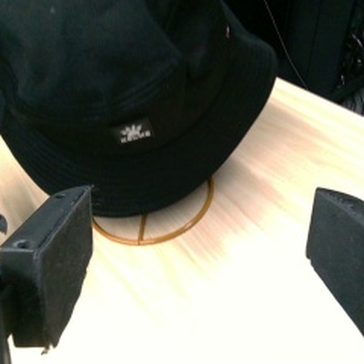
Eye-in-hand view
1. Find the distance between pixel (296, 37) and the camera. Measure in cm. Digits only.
136.8
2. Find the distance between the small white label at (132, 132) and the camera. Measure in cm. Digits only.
25.6
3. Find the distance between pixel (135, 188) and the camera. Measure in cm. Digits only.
31.8
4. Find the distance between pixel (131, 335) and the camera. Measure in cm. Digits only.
29.2
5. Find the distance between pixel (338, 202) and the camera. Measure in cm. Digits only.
8.8
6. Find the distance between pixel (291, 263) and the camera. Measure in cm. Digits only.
32.4
